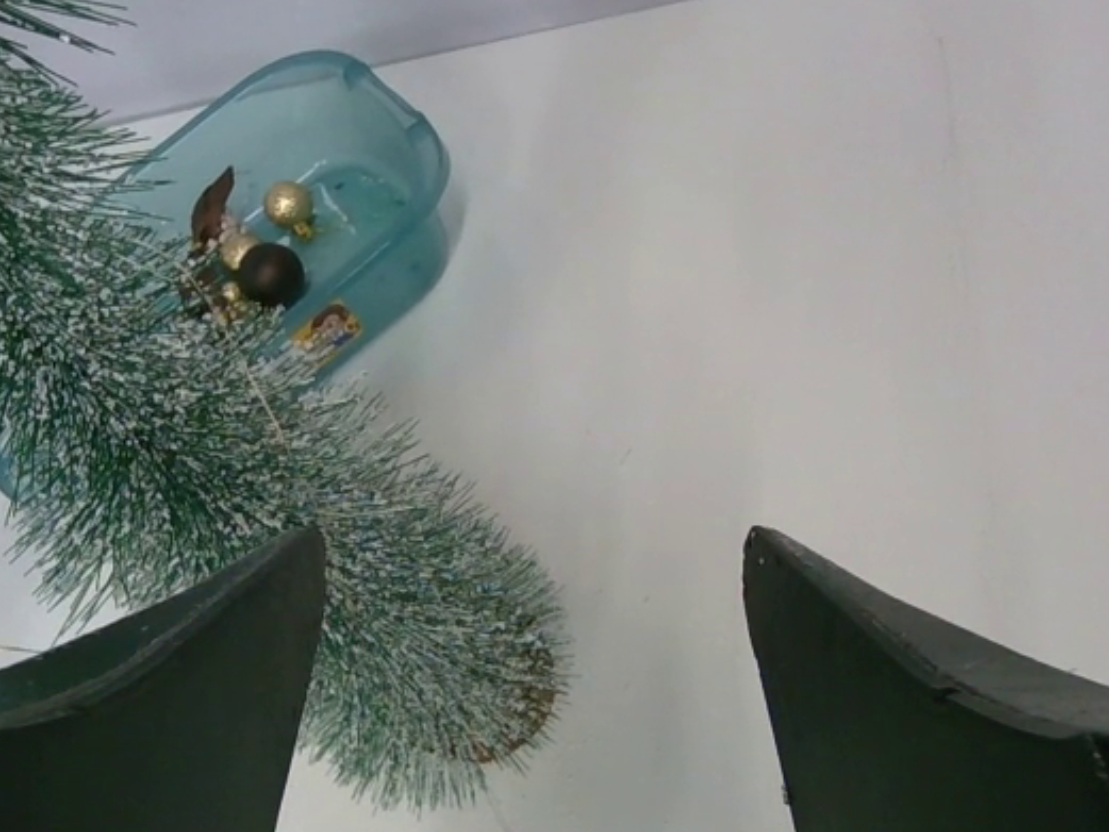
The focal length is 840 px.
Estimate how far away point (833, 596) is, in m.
0.107
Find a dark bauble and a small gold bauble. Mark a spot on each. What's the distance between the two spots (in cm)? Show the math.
Dark bauble: pixel (269, 277), depth ≈ 59.4 cm
Small gold bauble: pixel (288, 205), depth ≈ 63.6 cm
Gap across the image ≈ 6.5 cm
Depth gap = 63.6 − 59.4 = 4.2 cm
Straight-line distance = √(gap across the image² + depth gap²) = √(6.5² + 4.2²) = 7.7 cm
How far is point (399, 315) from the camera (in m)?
0.582
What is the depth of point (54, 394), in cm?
20.7
